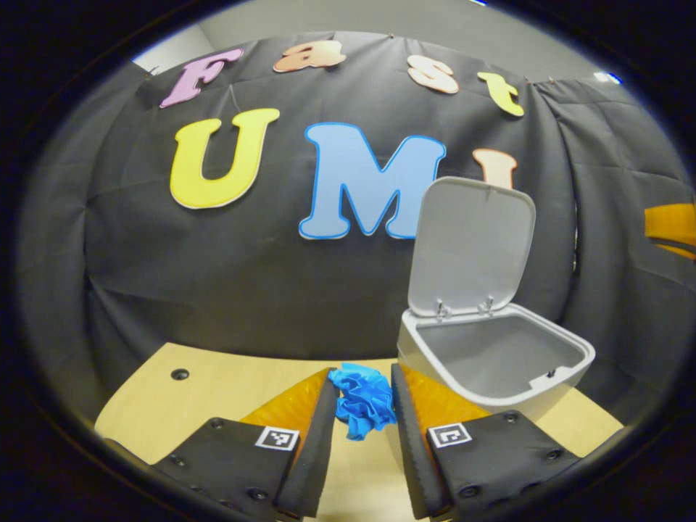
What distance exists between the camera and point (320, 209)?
0.54 metres

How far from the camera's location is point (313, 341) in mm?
602

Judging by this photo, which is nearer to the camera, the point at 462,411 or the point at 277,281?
the point at 462,411

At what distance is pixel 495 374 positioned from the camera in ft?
0.99

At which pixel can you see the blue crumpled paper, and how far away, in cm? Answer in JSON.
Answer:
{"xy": [362, 401], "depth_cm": 11.1}

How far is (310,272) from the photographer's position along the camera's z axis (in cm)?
57.2

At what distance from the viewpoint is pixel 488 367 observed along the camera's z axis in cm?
32.0

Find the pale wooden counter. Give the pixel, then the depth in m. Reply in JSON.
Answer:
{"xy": [223, 391], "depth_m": 0.410}

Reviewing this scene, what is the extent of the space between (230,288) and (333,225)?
0.33 m

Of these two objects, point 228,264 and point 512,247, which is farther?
point 228,264

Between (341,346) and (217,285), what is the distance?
1.284 ft

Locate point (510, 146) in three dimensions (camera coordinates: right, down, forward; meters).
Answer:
(0.552, -0.459, 0.558)

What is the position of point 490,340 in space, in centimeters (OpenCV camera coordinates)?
(24.4, 15.4, 32.2)

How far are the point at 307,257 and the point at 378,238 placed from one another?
0.609 ft

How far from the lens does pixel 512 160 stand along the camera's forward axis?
1.831ft

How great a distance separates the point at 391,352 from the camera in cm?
63.7

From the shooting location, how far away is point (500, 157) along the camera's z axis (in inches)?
21.76

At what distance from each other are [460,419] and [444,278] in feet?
0.85

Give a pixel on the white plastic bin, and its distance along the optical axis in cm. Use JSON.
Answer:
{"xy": [498, 362], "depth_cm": 30.8}
